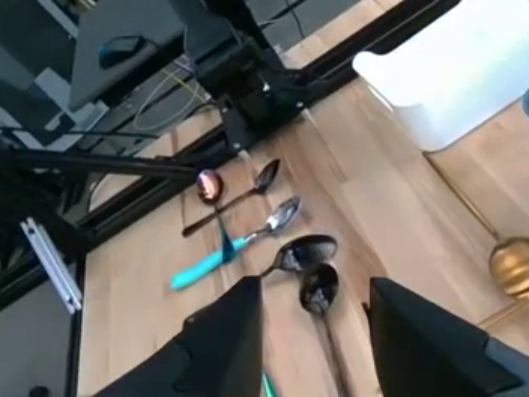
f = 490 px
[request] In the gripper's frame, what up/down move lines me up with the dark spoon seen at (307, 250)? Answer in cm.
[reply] 17.5 centimetres down.
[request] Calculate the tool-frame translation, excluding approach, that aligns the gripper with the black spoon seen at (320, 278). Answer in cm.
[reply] 3.5 centimetres right and 18.7 centimetres down.
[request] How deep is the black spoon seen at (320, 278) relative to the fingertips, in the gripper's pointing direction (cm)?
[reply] 34.8 centimetres.
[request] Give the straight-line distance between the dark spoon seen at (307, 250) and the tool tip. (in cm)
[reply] 42.8 centimetres.
